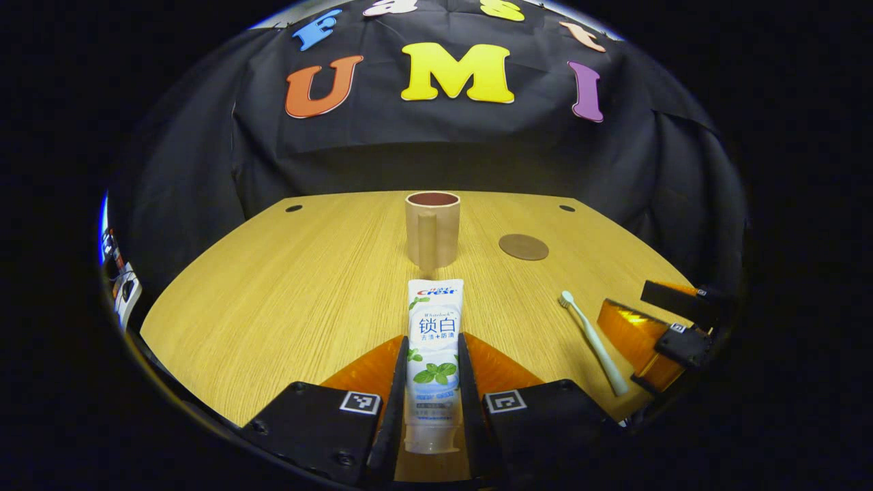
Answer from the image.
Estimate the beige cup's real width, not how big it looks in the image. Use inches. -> 2.5 in
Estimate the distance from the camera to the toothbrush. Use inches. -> 8.4 in
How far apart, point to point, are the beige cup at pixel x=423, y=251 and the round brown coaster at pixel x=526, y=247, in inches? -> 7.1 in
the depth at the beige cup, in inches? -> 10.0 in
